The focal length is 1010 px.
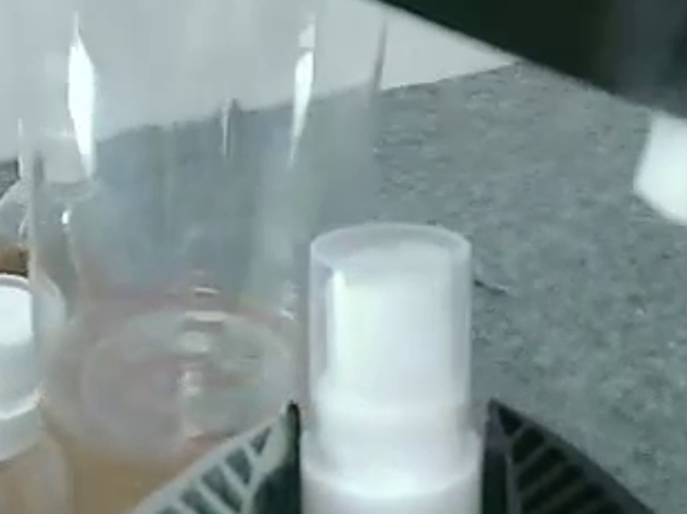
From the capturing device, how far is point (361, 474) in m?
0.118

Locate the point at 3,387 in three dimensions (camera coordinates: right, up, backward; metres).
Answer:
(-0.081, -0.031, -0.249)

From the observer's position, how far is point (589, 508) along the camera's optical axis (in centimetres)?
10.5

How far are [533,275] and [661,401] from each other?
0.115 m

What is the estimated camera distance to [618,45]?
72 mm

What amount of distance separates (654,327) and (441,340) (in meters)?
0.470

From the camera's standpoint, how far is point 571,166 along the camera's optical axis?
698mm

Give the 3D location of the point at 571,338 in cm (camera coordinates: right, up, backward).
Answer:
(12.4, -4.4, -53.8)

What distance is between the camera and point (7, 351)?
246 millimetres

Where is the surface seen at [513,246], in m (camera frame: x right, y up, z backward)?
(0.104, 0.006, -0.607)

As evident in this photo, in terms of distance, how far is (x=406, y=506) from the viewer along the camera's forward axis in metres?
0.118

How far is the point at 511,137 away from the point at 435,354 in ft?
2.036

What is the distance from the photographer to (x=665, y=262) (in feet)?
2.007

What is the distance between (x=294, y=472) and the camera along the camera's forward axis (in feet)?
0.400

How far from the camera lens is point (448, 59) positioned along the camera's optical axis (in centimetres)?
78.3
